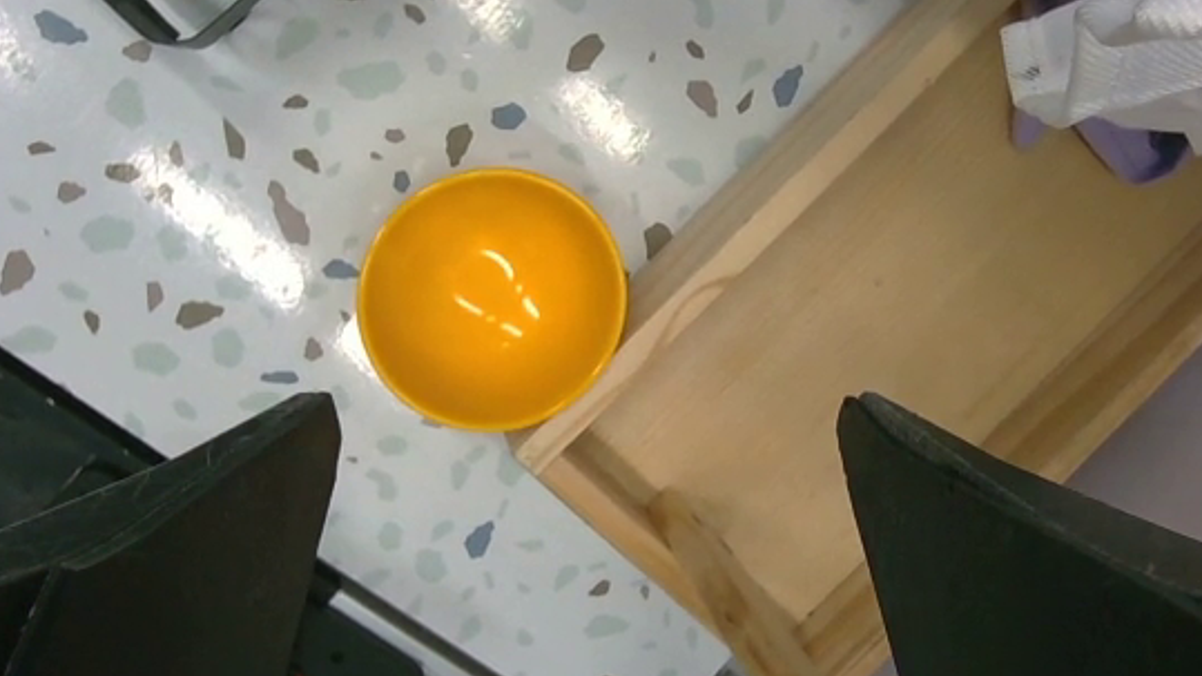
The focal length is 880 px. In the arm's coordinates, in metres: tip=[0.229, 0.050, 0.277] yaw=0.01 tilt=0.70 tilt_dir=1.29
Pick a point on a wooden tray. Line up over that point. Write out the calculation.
Wooden tray: pixel (948, 273)
Going straight down, the gripper lands at: (459, 224)
Gap right in the picture ≈ 0.263 m
Gap up in the picture ≈ -0.038 m
Picture right, in the arm's axes = (cos(yaw), sin(yaw)) = (cos(0.01), sin(0.01)) = (1.000, 0.010)
Picture up, in the arm's axes = (-sin(yaw), cos(yaw)) = (-0.010, 1.000)
Move = gap right * picture right + gap up * picture up = 0.263 * (1.000, 0.010) + (-0.038) * (-0.010, 1.000) = (0.263, -0.035) m
New position = tip + move = (0.229, 0.050) + (0.263, -0.035) = (0.492, 0.015) m
Distance to move = sqrt(0.263^2 + (-0.035)^2) = 0.265 m
Lined up already (within 0.02 m)? 0.265 >= 0.02, so no
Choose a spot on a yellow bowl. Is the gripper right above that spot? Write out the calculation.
Yellow bowl: pixel (493, 275)
Going straight down, the gripper lands at: (459, 224)
Gap right in the picture ≈ 0.016 m
Gap up in the picture ≈ -0.025 m
Picture right, in the arm's axes = (cos(yaw), sin(yaw)) = (cos(0.01), sin(0.01)) = (1.000, 0.010)
Picture up, in the arm's axes = (-sin(yaw), cos(yaw)) = (-0.010, 1.000)
Move = gap right * picture right + gap up * picture up = 0.016 * (1.000, 0.010) + (-0.025) * (-0.010, 1.000) = (0.016, -0.025) m
New position = tip + move = (0.229, 0.050) + (0.016, -0.025) = (0.245, 0.025) m
Distance to move = sqrt(0.016^2 + (-0.025)^2) = 0.030 m
Lined up (within 0.02 m)? 0.030 >= 0.02, so no
